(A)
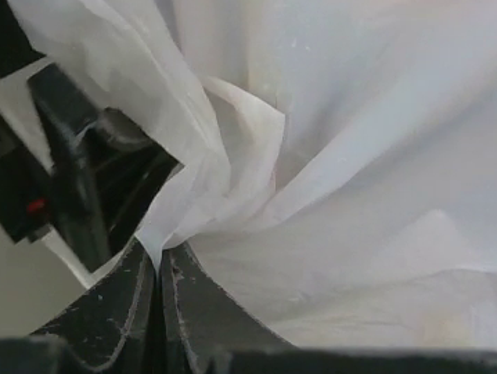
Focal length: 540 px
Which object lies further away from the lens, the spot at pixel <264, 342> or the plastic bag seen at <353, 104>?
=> the plastic bag seen at <353, 104>
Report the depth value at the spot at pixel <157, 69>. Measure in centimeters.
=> 17.9cm
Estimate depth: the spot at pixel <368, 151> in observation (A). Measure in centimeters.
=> 30.0cm
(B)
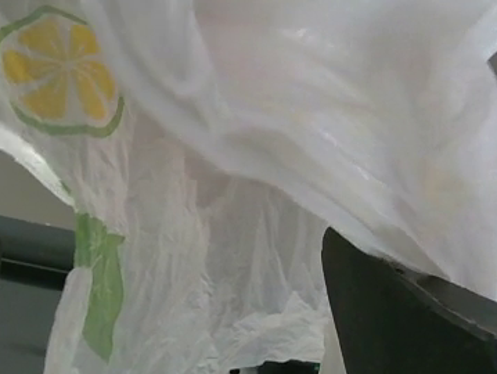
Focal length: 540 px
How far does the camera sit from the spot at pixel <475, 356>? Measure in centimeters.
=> 8.3cm
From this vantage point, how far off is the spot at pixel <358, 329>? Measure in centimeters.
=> 12.8cm
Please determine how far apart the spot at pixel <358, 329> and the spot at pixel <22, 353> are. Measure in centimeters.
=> 26.9cm
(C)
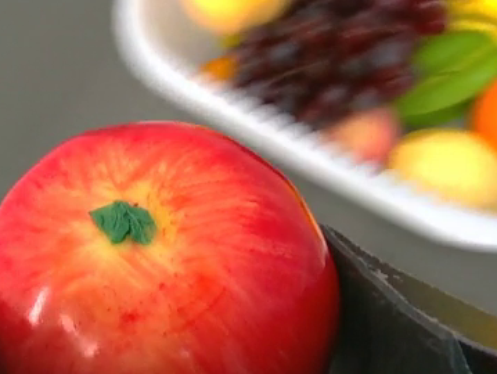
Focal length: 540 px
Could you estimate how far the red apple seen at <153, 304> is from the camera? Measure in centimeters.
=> 9.1cm
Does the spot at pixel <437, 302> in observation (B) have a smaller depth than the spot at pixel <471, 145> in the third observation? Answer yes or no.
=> yes
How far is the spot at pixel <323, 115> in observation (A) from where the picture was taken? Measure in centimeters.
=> 30.2cm
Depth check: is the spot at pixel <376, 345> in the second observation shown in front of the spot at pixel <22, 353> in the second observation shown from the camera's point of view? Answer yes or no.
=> yes
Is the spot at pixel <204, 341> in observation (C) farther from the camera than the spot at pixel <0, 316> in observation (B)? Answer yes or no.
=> no
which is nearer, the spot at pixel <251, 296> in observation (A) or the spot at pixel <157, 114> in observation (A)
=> the spot at pixel <157, 114> in observation (A)
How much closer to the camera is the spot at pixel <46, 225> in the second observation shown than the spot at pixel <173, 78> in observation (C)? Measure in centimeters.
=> 4.9cm
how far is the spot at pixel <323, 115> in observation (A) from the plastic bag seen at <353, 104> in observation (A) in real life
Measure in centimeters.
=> 1.7cm
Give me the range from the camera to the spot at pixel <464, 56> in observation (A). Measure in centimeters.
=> 30.1cm
